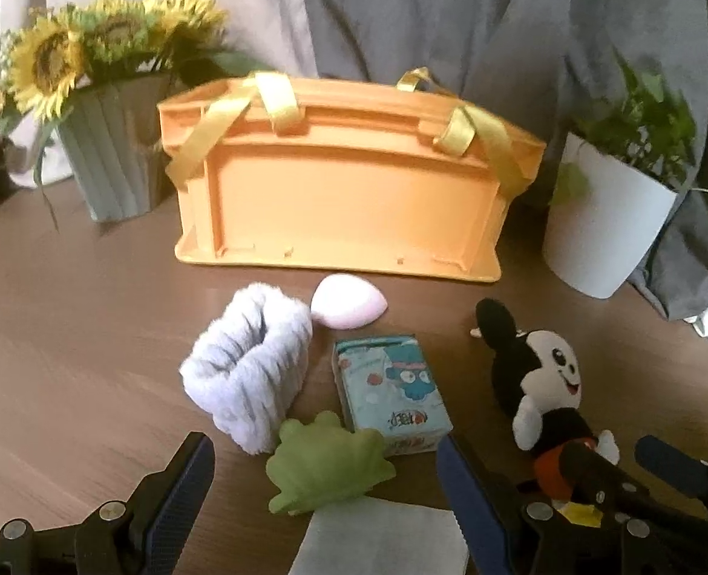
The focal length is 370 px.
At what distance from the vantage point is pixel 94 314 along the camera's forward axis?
24.3 cm

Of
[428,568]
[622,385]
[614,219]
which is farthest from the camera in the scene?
[614,219]

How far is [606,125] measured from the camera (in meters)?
0.256

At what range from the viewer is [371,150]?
0.812 ft

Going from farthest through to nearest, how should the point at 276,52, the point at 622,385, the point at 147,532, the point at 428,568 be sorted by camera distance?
the point at 276,52
the point at 622,385
the point at 428,568
the point at 147,532

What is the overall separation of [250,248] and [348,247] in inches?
3.20

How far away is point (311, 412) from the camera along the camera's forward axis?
20.3cm

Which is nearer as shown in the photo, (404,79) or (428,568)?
(428,568)

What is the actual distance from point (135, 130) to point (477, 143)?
31.0cm

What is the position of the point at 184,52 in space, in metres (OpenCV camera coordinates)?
(-0.182, -0.276, 0.331)

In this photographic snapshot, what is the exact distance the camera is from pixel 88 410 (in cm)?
17.7

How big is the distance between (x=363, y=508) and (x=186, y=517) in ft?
0.352

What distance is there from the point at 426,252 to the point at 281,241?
0.123 meters

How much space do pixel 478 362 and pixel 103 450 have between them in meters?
0.252

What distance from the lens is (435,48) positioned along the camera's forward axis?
0.379 metres

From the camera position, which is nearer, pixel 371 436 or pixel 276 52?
pixel 371 436

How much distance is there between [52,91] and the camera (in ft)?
0.669

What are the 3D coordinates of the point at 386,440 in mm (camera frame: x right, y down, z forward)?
(17, 74, 169)

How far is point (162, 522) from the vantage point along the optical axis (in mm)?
63

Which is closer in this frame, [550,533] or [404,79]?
[550,533]

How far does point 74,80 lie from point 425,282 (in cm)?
34.4

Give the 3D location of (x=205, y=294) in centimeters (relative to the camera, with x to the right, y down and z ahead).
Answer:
(-11.5, 0.4, 27.4)

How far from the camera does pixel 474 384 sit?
23.6cm
